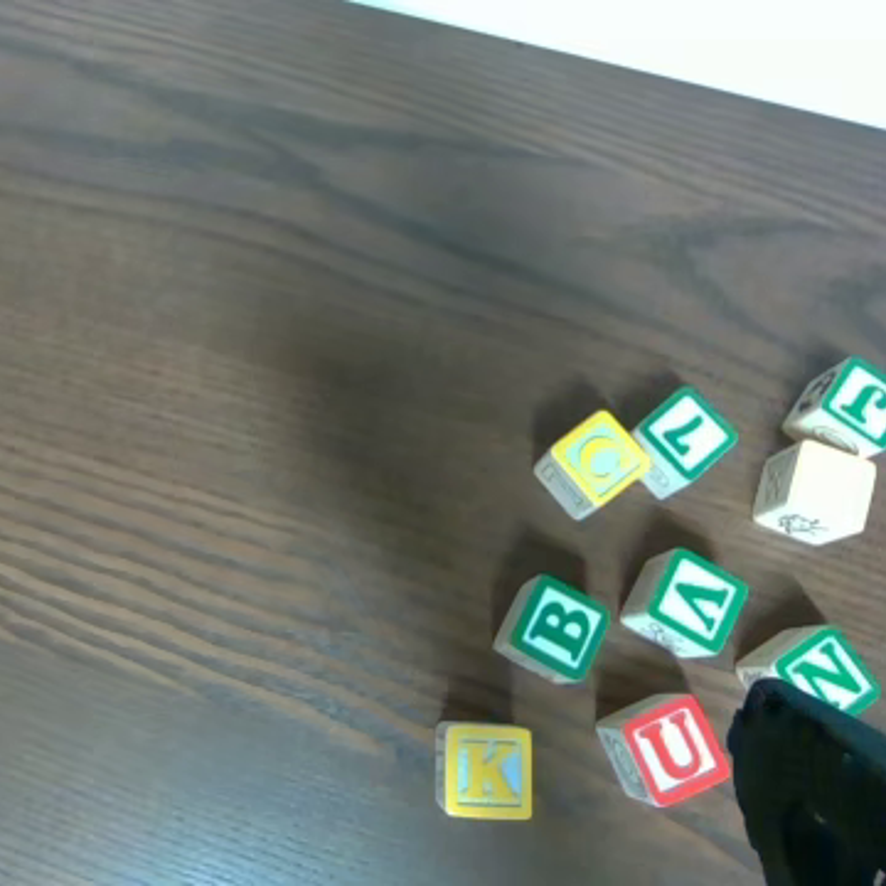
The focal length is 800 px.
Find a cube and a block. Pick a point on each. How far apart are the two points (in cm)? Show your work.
Cube: at (660, 746), depth ≈ 28.0 cm
Block: at (818, 481), depth ≈ 30.8 cm
Offset in the image plane ≈ 11.7 cm
Depth offset = 30.8 - 28.0 = 2.8 cm
Total distance = √(offset in the image plane² + depth offset²) = √(11.7² + 2.8²) = 12.0 cm
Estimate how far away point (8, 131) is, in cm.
39.1
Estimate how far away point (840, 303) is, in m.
0.368
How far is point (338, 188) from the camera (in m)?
0.383
